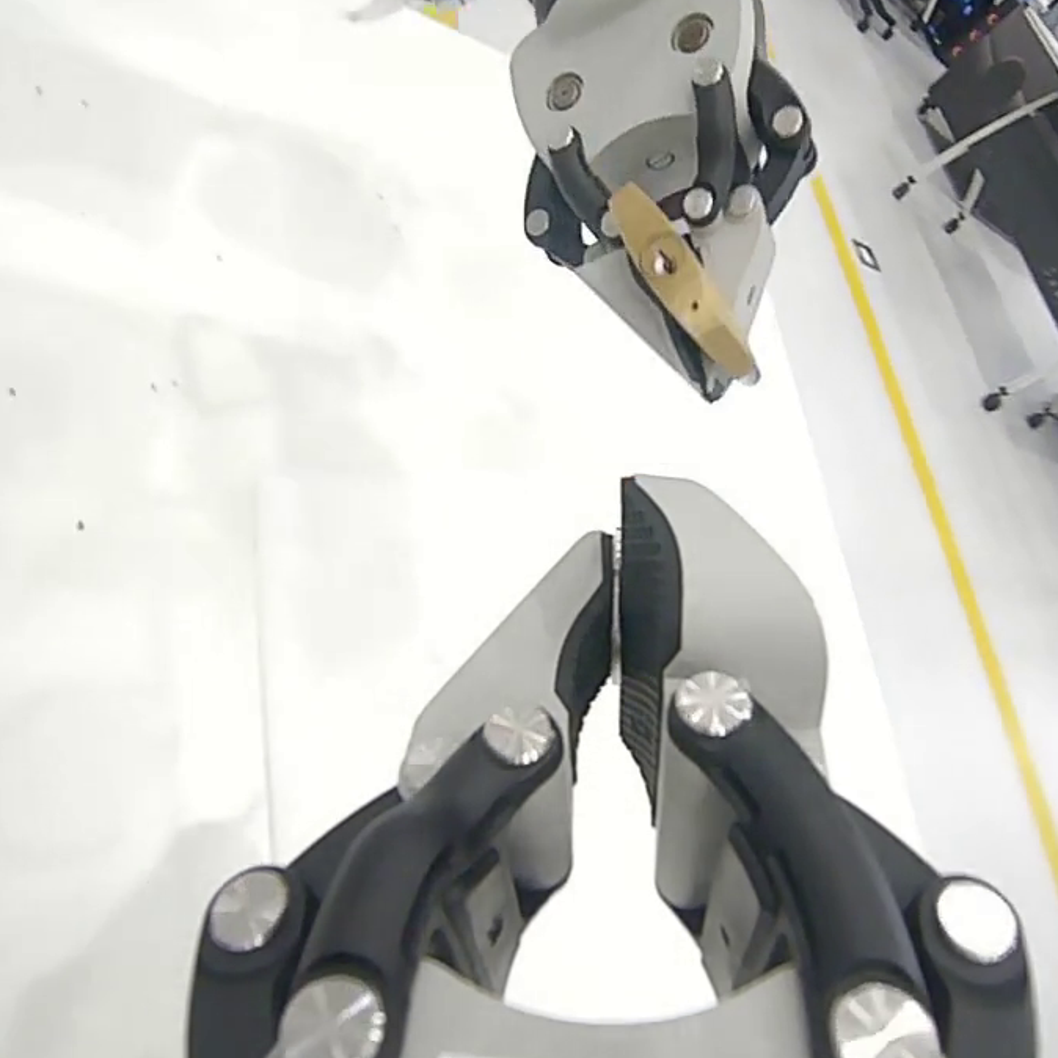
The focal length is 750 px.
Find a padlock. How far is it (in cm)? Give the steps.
Location: (689, 289)
Opposite edges: (616, 190), (742, 379)
Apparent size = √((742 - 616)² + (379 - 190)²) = 227 px
Actual size ≈ 5.6 cm
Depth = focal length · actual size / apparent size = 750 · 5.6 / 227 = 18.5 cm
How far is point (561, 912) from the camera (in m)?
0.333
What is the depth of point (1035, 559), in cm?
236.5
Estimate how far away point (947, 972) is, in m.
0.066
